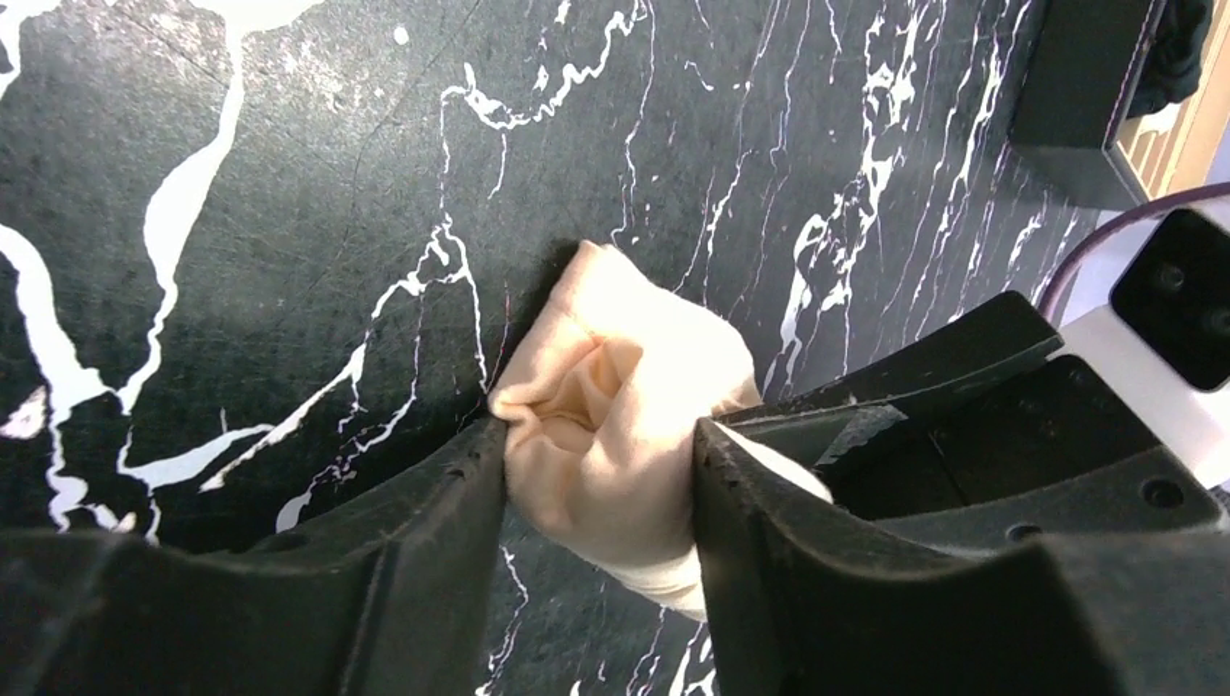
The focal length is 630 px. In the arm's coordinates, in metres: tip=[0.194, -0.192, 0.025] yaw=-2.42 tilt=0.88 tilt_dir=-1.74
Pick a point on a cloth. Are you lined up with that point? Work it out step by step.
Cloth: pixel (630, 363)
Going straight down, the gripper lands at: (593, 428)
Error right in the picture ≈ 0.006 m
Error up in the picture ≈ 0.016 m
Picture right, in the arm's axes = (cos(yaw), sin(yaw)) = (cos(-2.42), sin(-2.42)) = (-0.751, -0.661)
Picture up, in the arm's axes = (-sin(yaw), cos(yaw)) = (0.661, -0.751)
Move = error right · picture right + error up · picture up = 0.006 · (-0.751, -0.661) + 0.016 · (0.661, -0.751) = (0.006, -0.016) m
Goal = tip + move = (0.194, -0.192) + (0.006, -0.016) = (0.200, -0.208) m
Distance to move = √(0.006² + (-0.016)²) = 0.017 m
Lined up (within 0.02 m)? 0.017 < 0.02, so yes
